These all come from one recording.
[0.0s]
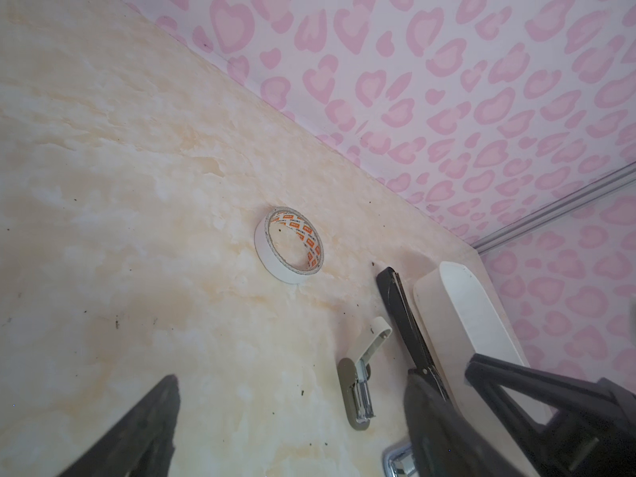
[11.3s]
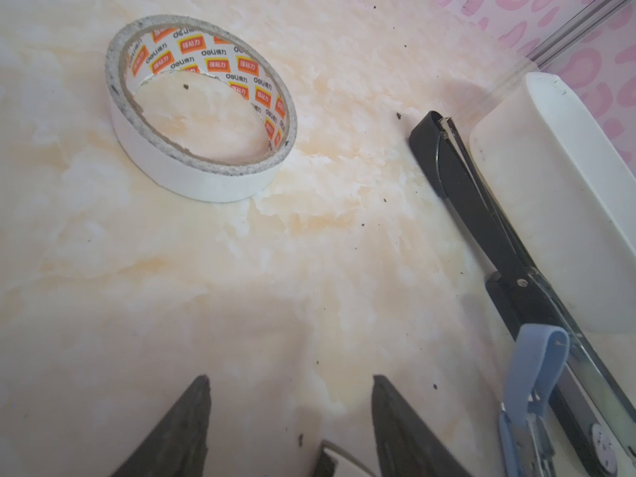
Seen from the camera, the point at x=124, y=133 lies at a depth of 10.7 centimetres.
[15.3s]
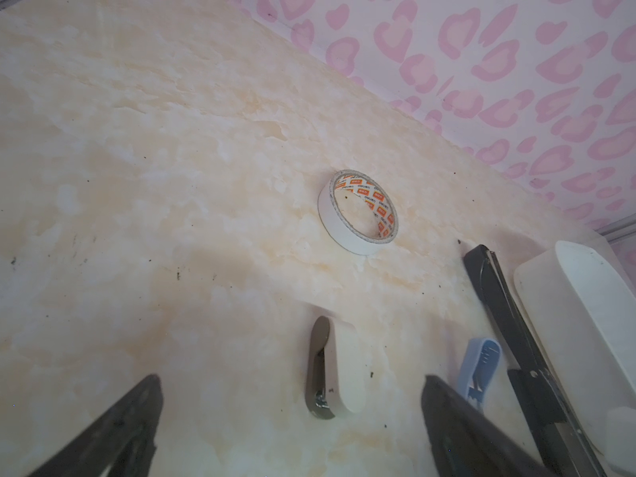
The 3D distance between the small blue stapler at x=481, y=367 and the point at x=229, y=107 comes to 36.8 centimetres.
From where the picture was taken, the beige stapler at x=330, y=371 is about 18.6 centimetres away.
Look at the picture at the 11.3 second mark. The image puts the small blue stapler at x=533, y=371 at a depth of 17.1 centimetres.
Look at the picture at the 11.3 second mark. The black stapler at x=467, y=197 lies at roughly 22.8 centimetres from the camera.
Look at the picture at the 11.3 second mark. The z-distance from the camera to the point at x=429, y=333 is 18.2 centimetres.
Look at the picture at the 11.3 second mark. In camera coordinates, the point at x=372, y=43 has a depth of 28.5 centimetres.
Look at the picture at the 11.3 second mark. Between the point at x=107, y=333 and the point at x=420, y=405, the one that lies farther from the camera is the point at x=420, y=405.
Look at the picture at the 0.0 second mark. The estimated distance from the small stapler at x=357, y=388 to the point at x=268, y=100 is 49.4 centimetres.
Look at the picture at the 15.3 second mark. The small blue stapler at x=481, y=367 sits 27.6 centimetres from the camera.
